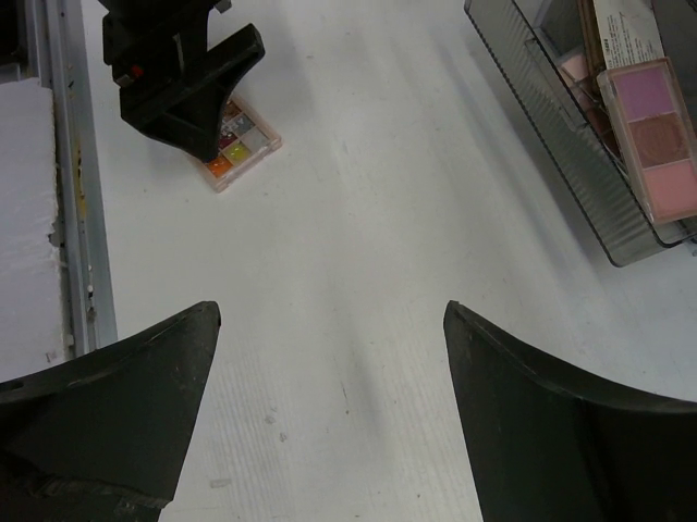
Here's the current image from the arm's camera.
Pixel column 512, row 446 lies at roughly 9cm from the camera.
Pixel column 428, row 269 lies at roughly 33cm from the camera.
Pixel column 408, row 370 lies at roughly 31cm from the camera.
Pixel column 451, row 70 lies at roughly 39cm from the camera.
Pixel column 569, row 350 lies at roughly 31cm from the camera.
Pixel column 565, row 106 lies at roughly 27cm from the camera.
The 3D distance between pixel column 428, row 269 and pixel column 33, row 489 comes to 29cm.
The image puts pixel column 33, row 489 at a depth of 7cm.
